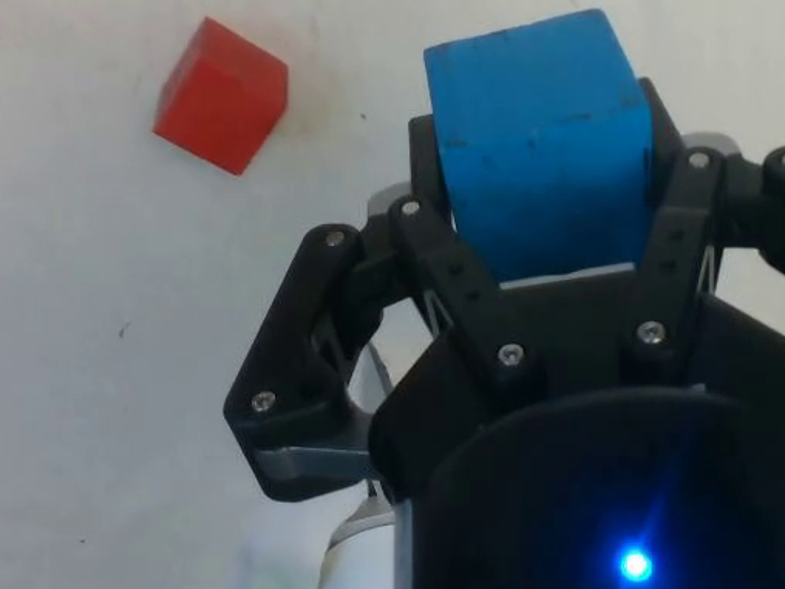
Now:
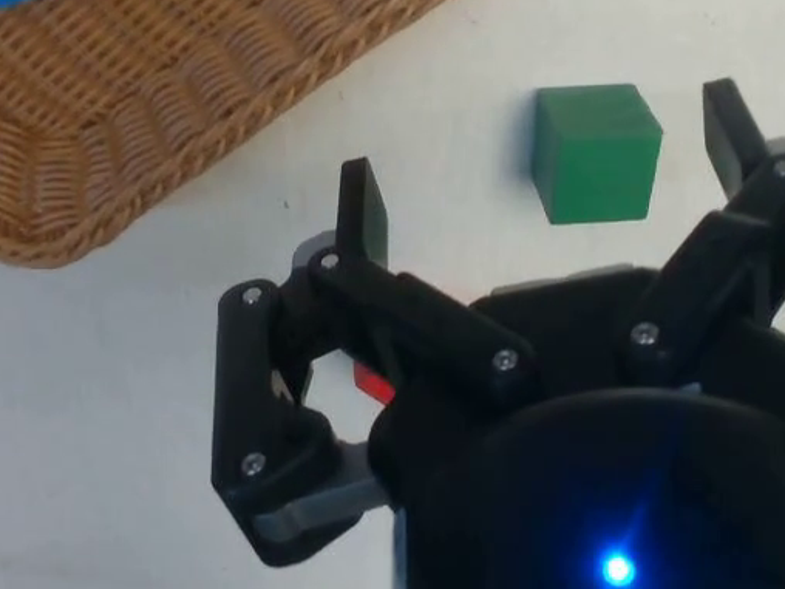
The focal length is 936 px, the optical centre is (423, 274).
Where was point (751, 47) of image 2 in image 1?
out of view
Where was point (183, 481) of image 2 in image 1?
[46, 302]
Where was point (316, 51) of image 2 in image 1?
out of view
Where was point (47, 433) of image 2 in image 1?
out of view
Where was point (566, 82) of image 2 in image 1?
out of view
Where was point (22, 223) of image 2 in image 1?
out of view
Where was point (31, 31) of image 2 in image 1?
out of view
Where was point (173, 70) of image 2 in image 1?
out of view
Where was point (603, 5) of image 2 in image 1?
out of view
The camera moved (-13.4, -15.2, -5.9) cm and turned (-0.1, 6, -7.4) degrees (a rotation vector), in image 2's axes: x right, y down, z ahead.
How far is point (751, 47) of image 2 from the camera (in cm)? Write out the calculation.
Match in image 1: out of view, so can't triangulate
Depth by eye ≈ 46.4 cm
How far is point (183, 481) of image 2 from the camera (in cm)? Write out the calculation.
Match in image 1: (46, 302)
Lens distortion: small
Without the rotation = (46, 302) rotated by (0.1, -6, 7.4) degrees = (-74, 244)
Shift in x = -74 - 183 = -257 px
Pixels from centre = -74 - 423 = -497 px
Depth = (focal length · move right - pixels from centre · move ahead) / shift = (936 · (-13.4) - (-497) · (-5.9)) / (-257) = (-12542.4 - 2932.3) / (-257) = -15474.7 / (-257) = 60.2 cm
